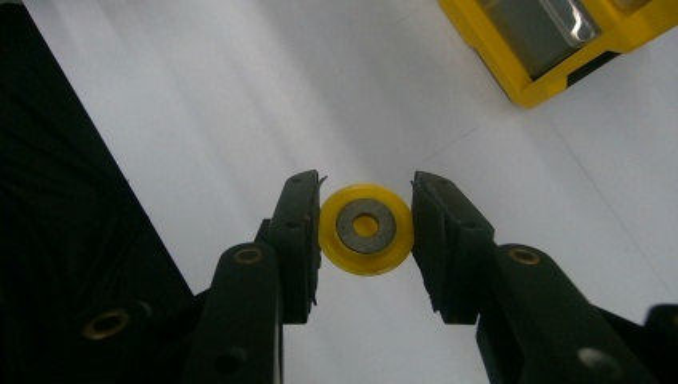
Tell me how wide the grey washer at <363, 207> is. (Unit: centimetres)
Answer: 1.6 centimetres
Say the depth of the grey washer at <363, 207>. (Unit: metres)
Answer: 0.095 metres
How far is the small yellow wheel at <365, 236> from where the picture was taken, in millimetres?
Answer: 96 millimetres
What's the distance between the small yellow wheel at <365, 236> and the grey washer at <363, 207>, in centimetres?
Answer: 0.8 centimetres
